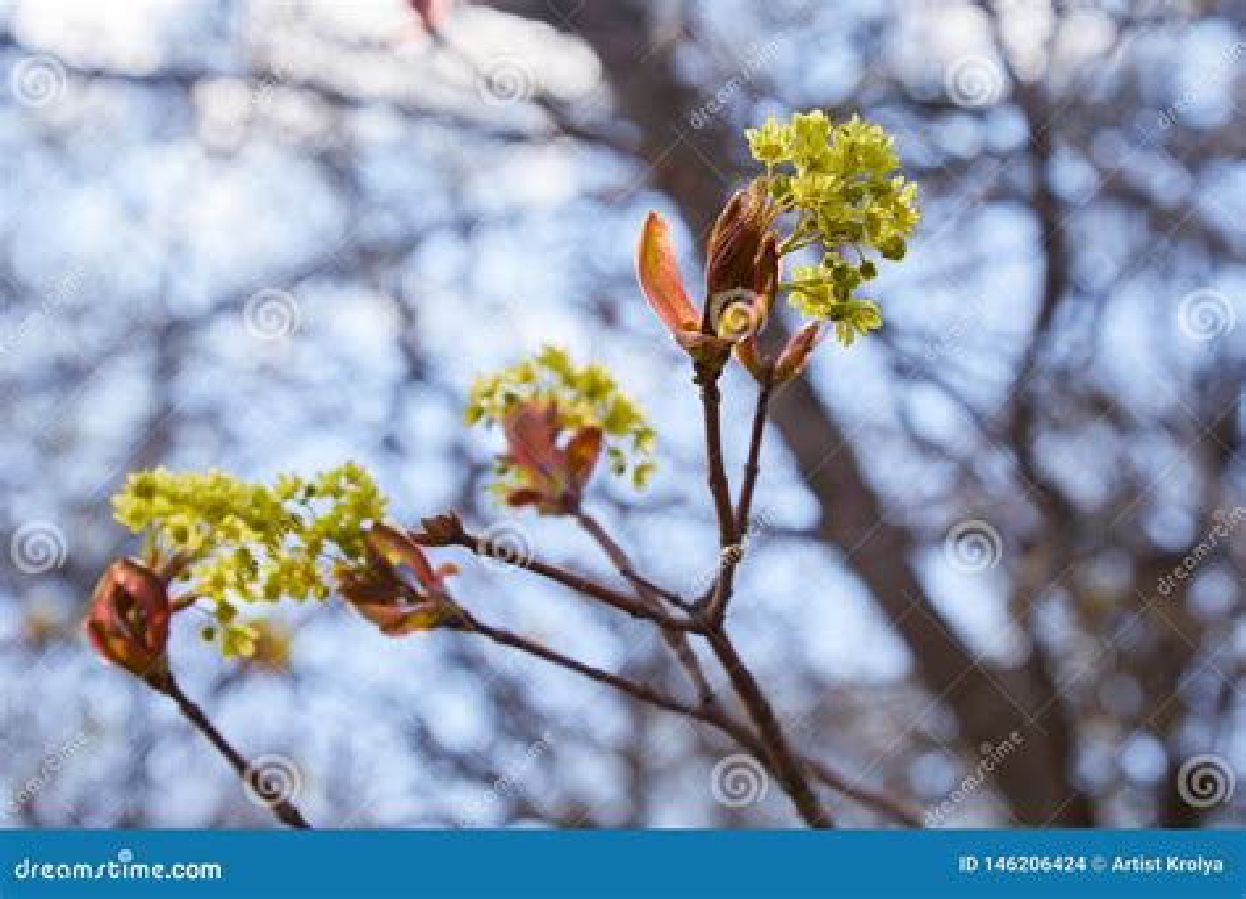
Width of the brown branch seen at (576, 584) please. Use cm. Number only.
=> 0.3
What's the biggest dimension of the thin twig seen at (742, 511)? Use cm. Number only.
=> 4.4
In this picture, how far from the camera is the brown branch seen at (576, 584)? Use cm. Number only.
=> 41.5
